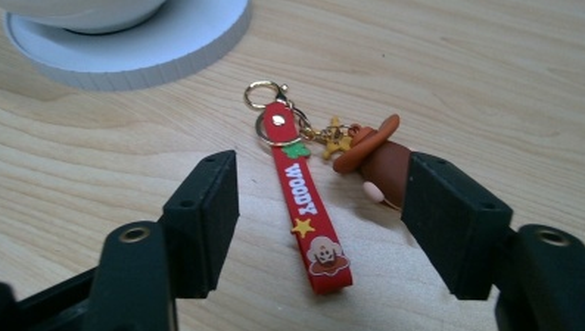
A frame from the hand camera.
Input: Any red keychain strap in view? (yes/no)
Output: yes
